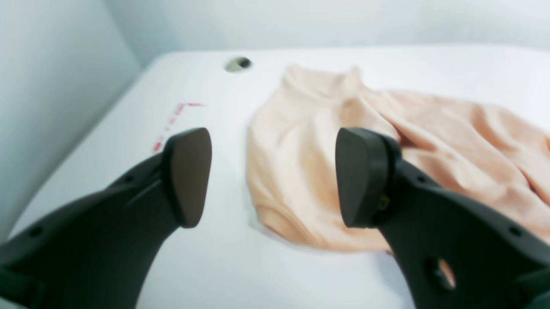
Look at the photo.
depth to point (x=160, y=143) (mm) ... 387
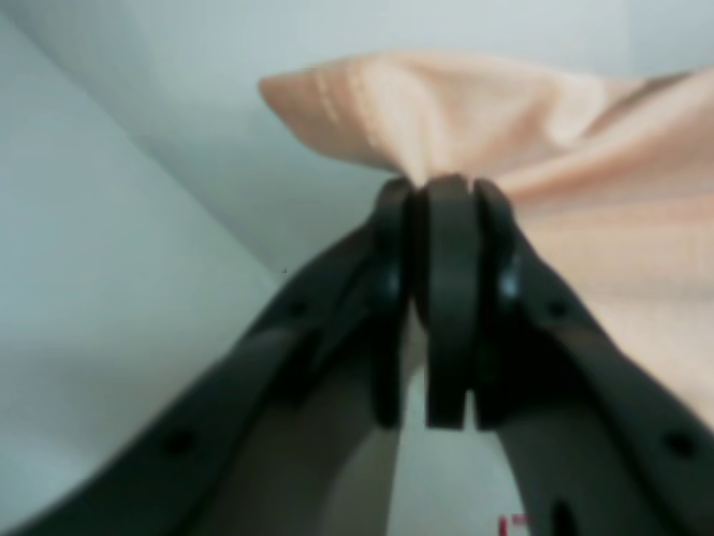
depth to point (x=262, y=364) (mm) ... 76
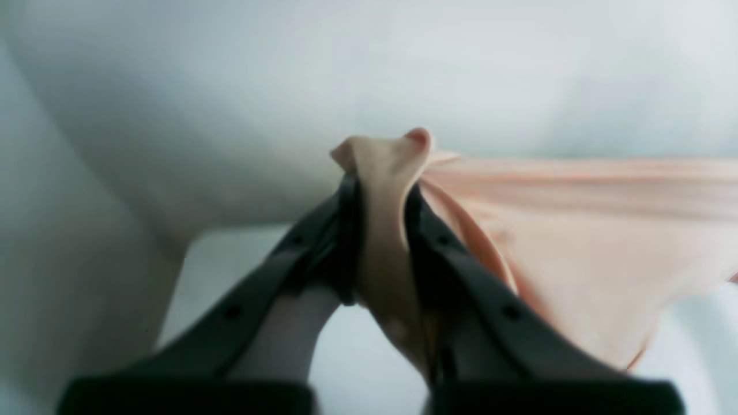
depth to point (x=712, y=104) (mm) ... 541
